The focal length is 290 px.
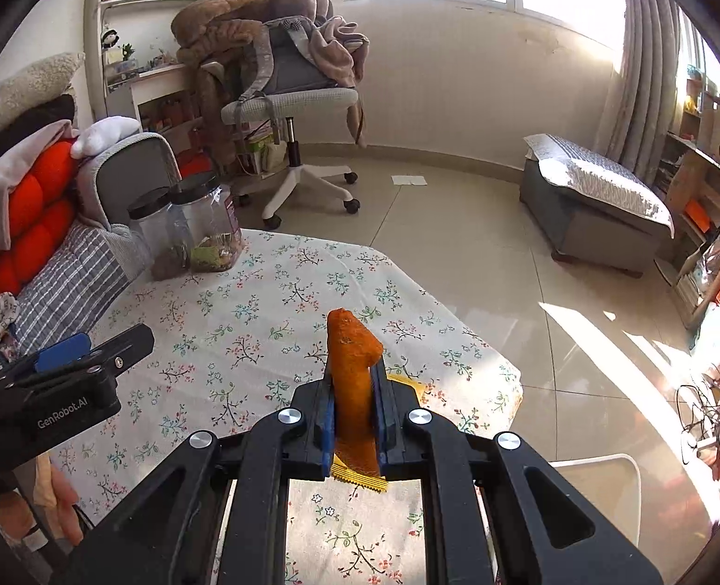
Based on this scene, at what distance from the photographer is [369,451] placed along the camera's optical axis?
3.61 inches

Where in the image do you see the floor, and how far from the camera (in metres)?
(590, 322), 0.682 metres

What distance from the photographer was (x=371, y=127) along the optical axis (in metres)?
1.547

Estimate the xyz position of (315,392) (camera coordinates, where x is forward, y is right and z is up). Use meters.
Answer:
(0.094, -0.015, -0.034)

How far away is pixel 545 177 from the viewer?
750 millimetres

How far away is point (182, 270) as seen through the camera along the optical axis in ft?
1.535

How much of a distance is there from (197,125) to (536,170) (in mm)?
1723

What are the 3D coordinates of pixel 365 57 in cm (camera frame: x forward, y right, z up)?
(84.2, 2.6, 91.2)

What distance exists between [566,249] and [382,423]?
109.5 cm

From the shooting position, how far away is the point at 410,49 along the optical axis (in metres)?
1.140

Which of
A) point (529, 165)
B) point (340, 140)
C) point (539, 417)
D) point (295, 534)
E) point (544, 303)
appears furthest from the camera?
point (340, 140)

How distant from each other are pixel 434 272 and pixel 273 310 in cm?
58.4

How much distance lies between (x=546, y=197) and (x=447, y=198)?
0.458 meters

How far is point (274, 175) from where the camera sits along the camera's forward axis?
1147 millimetres

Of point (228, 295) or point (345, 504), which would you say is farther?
point (228, 295)

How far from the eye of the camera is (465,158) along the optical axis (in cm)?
146.4

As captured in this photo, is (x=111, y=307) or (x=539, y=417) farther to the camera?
(x=539, y=417)

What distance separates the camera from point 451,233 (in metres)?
1.018
